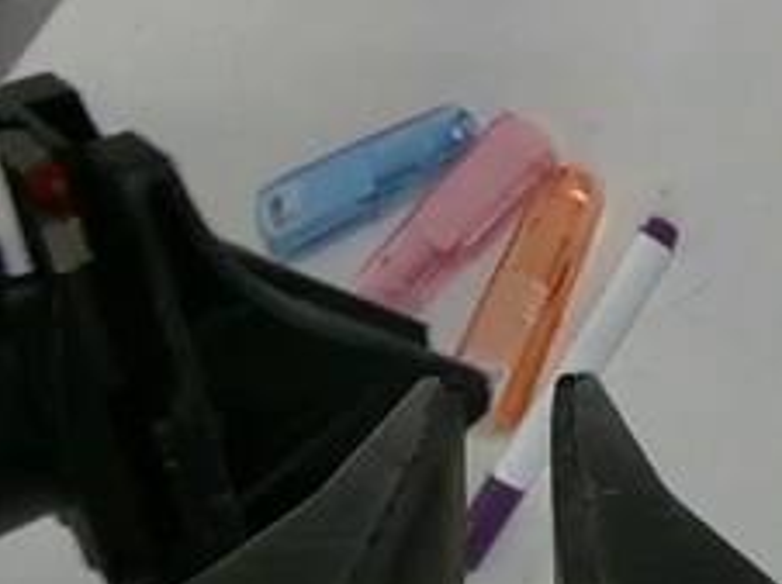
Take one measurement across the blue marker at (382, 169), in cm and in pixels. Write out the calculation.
Physical span ≈ 8.4 cm
Edges: (260, 231), (476, 123)
Span in pixels = √((476 − 260)² + (231 − 123)²) = 241 px
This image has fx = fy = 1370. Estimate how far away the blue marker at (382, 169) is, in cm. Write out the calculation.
Depth = focal length × physical span / span in pixels = 1370 × 8.4 / 241 = 47.8 cm
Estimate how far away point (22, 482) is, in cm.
25.6
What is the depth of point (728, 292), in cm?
40.9
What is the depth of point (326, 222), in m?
0.46
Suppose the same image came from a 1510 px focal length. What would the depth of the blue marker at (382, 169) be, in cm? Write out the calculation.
Depth = focal length × physical span / span in pixels = 1510 × 8.4 / 241 = 52.6 cm
